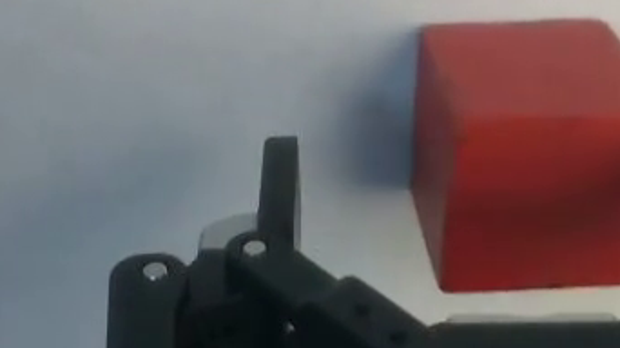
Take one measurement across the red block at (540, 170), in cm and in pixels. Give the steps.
Real span ≈ 6.7 cm
Edges: (535, 22), (545, 287)
Span in pixels = √((545 − 535)² + (287 − 22)²) = 265 px
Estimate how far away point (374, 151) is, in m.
0.299
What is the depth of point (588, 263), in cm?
26.4
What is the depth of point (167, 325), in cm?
16.7
